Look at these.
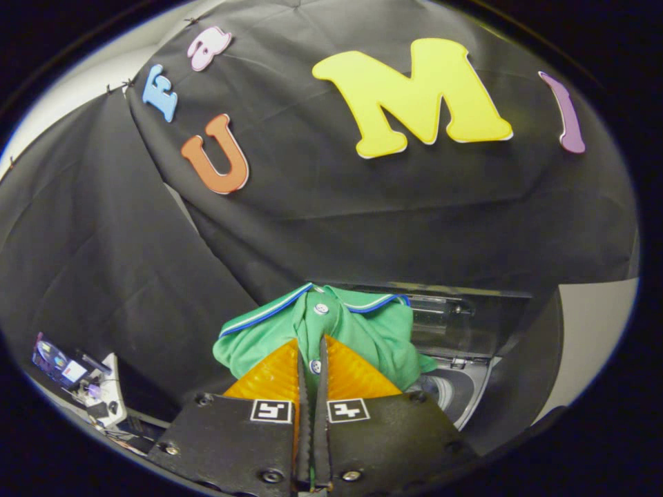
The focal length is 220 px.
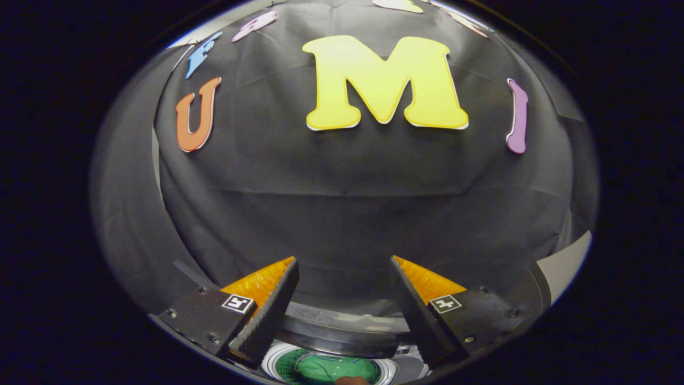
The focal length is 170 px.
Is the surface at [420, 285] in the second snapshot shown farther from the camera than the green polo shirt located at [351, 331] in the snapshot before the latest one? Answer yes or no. No
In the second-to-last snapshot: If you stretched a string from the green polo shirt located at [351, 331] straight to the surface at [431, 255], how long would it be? About 57.4 centimetres
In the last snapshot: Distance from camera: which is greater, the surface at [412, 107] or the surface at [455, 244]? The surface at [455, 244]
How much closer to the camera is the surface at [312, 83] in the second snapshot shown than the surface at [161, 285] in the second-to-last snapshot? 39.9 centimetres
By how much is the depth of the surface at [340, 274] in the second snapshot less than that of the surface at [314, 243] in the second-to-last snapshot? 32.3 centimetres
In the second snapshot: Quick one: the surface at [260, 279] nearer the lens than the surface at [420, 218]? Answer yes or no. Yes
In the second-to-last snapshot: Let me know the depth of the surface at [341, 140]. About 48.5 centimetres
